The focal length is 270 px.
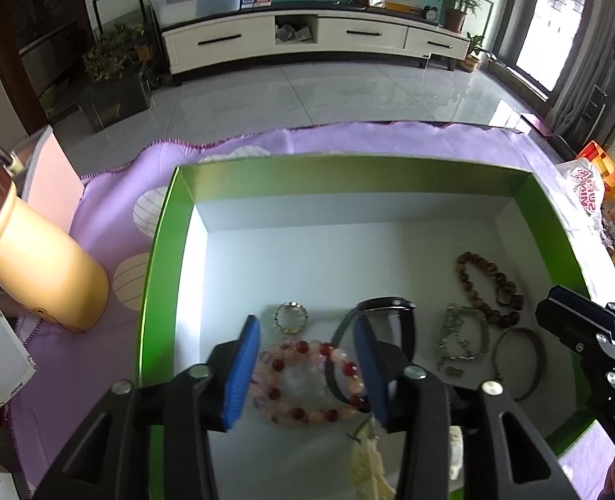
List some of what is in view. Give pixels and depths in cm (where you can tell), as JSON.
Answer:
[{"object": "green box", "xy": [161, 255], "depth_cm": 12.2}, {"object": "pink-and-red bead bracelet", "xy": [305, 384]}]

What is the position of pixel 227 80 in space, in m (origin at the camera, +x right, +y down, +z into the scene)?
(-0.443, -0.943, 1.231)

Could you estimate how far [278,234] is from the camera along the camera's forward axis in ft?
0.671

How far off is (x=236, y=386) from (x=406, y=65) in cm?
205.2

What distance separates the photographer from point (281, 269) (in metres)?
0.191

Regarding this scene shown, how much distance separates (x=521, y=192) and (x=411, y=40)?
5.813 feet

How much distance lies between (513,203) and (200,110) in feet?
4.169

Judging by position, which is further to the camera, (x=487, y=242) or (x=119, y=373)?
(x=487, y=242)

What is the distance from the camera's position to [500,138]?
314mm

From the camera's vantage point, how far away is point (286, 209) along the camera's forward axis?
189mm

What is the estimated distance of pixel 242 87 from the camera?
1.175m

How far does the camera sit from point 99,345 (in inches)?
6.03

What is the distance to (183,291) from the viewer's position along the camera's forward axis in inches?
5.81

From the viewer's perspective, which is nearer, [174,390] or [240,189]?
[174,390]

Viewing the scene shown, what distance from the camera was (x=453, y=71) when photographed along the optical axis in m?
1.570

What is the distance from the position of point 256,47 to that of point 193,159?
1.371 meters

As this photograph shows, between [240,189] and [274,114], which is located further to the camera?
[274,114]

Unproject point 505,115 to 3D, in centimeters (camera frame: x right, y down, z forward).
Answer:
(135.7, -92.2, 129.2)
